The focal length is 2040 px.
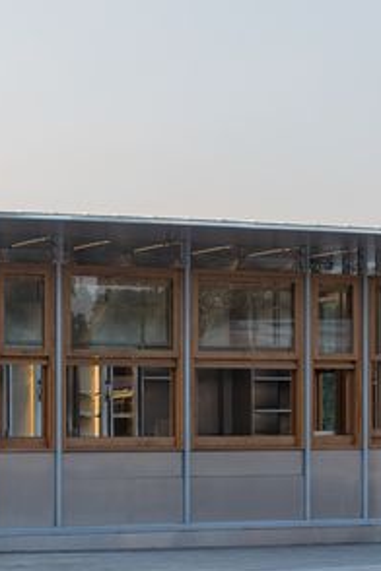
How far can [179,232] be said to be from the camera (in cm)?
2309

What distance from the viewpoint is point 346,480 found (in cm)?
2512

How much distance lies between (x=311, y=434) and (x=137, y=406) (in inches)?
92.3

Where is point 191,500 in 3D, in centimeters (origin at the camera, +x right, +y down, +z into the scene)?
(1, 249, 2396)

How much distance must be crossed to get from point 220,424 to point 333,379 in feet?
5.65

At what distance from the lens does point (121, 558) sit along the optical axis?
21707mm

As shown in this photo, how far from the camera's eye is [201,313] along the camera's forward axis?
79.8 ft

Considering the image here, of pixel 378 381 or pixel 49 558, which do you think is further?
pixel 378 381

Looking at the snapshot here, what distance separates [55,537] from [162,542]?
1361 millimetres

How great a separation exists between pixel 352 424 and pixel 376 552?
8.45 feet

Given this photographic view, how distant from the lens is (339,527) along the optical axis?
24854 mm

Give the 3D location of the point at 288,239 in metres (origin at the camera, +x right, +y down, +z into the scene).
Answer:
(1.14, -0.53, 23.84)

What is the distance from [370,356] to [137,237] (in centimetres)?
377

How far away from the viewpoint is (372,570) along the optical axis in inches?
789

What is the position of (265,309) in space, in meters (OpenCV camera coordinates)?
(0.90, 0.29, 24.73)

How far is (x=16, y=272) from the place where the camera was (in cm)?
2308

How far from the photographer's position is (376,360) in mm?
25703

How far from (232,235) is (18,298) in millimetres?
2552

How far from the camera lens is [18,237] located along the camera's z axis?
2296 centimetres
